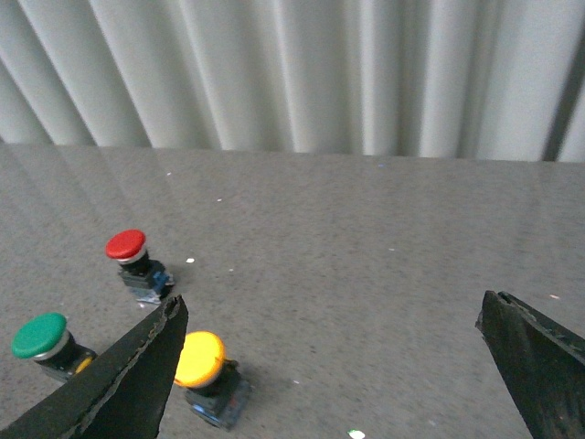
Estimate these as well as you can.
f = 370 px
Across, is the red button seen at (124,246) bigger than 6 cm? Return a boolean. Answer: false
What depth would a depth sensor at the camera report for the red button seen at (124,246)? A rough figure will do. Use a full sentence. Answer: Relative to the camera, the red button seen at (124,246) sits at a depth of 34 cm.
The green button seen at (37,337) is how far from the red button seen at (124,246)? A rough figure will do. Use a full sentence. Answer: The direct distance between the red button seen at (124,246) and the green button seen at (37,337) works out to 10 cm.
